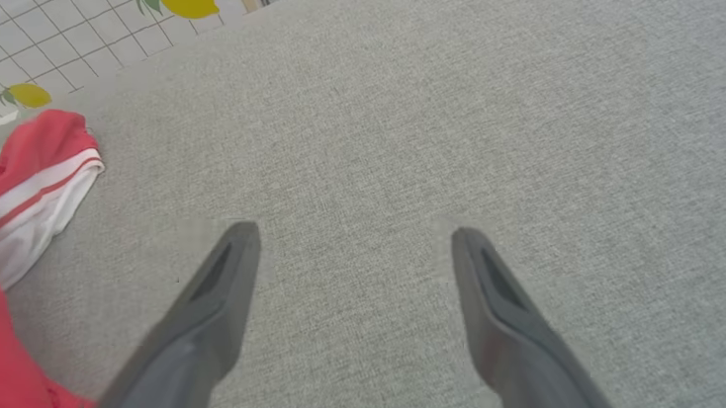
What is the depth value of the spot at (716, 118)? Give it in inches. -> around 8.1 inches
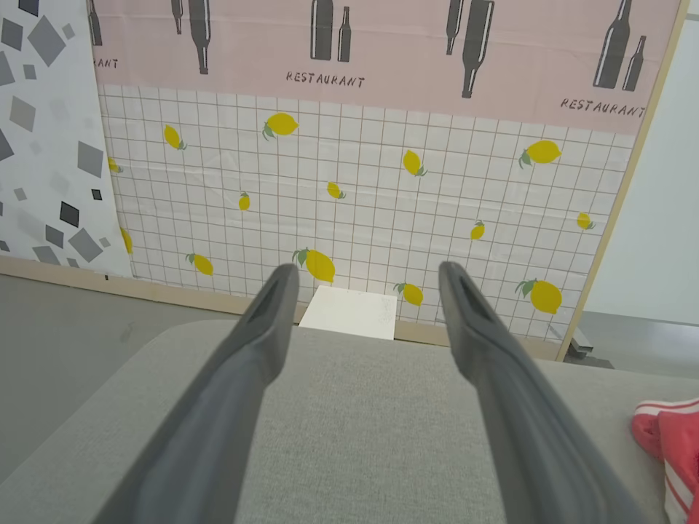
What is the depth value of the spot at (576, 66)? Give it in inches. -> around 26.6 inches
